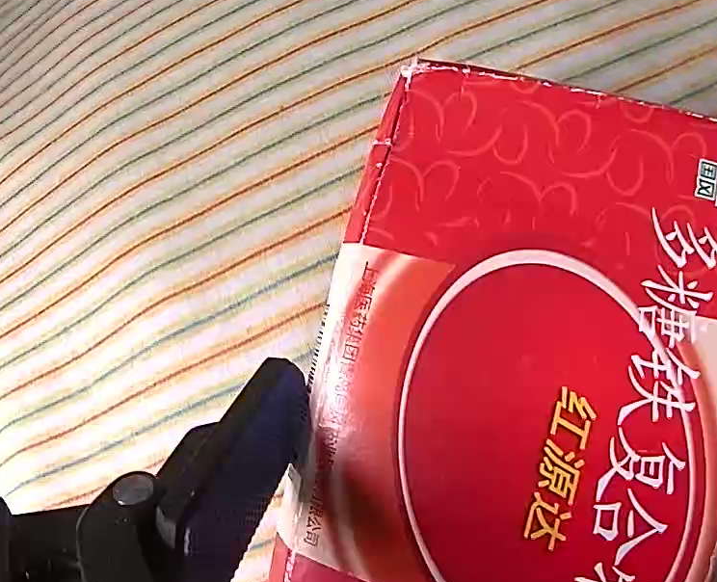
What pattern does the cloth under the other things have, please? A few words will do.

Thin orange and blue-green stripes

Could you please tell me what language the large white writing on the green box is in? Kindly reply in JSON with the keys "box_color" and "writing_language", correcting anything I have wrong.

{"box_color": "red, not green", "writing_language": "Chinese"}

Distance of the red medicine box at (536,438) from the lens? Answer in millimetres. Answer in a sentence.

The estimated depth of the red medicine box at (536,438) from the camera is 90 mm.

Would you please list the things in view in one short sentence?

A printed box, a piece of fabric and part of a black gripper are in view.

When you look at this photo, can you tell me which of the two, the striped blanket at (121,139) or the spot at pixel (688,153), is positioned farther away from the camera that took it? Answer in a sentence.

Between the striped blanket at (121,139) and the spot at pixel (688,153), the greater distance from the camera belongs to the striped blanket at (121,139).

